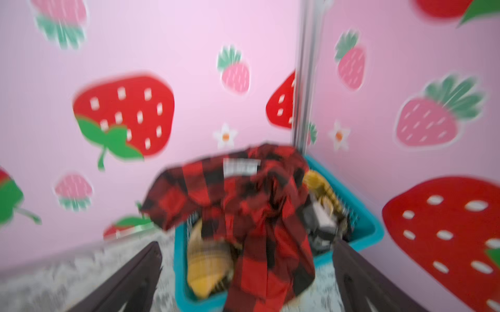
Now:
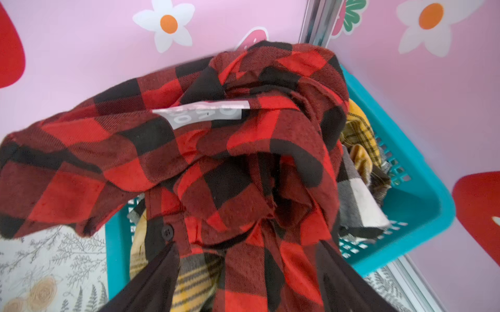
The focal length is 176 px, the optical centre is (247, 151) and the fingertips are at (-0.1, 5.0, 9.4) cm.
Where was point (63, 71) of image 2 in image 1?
[175, 154]
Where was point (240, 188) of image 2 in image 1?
[254, 196]
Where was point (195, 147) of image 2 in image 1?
[234, 184]
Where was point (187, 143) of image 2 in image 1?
[230, 183]
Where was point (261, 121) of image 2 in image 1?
[264, 169]
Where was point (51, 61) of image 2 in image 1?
[174, 149]
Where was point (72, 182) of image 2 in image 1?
[175, 194]
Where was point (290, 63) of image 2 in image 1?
[278, 151]
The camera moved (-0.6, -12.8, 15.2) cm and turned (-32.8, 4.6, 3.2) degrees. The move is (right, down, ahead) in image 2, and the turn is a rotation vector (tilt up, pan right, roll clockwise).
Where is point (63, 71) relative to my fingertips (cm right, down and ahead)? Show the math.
Same point in image 1: (175, 154)
Lens distortion: small
Without the rotation = (175, 154) rotated by (32.8, -4.6, -3.2) degrees = (140, 45)
Disparity in x = 140 - 63 = 77 px
Pixels from centre = 140 - 247 = -107 px
Depth = (focal length · move right - pixels from centre · move ahead) / disparity = (176 · (-0.6) - (-107) · 15.2) / 77 = (-105.6 - (-1626.4)) / 77 = 1520.8 / 77 = 19.8 cm
Right of the camera ≈ -20.7 cm
Down from the camera ≈ -8.4 cm
From the fingertips = (right, down, depth) - fingertips = (-20.7, -8.4, 19.8) - (-0.1, 5.0, 9.4) = (-20.6, -13.4, 10.4) cm
Between the fingers? no
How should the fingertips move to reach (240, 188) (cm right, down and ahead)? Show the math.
Same point in image 1: (254, 196)
Lens distortion: small
Without the rotation = (254, 196) rotated by (32.8, -4.6, -3.2) degrees = (239, 92)
Disparity in y = 92 - 188 = -96 px
Pixels from centre = 92 - 151 = -59 px
Depth = (focal length · move down - pixels from centre · move ahead) / disparity = (176 · (-12.8) - (-59) · 15.2) / (-96) = (-2252.8 - (-896.8)) / (-96) = -1356 / (-96) = 14.1 cm
Right of the camera ≈ -0.5 cm
Down from the camera ≈ 2.8 cm
From the fingertips = (right, down, depth) - fingertips = (-0.5, 2.8, 14.1) - (-0.1, 5.0, 9.4) = (-0.4, -2.2, 4.7) cm
Between the fingers? no
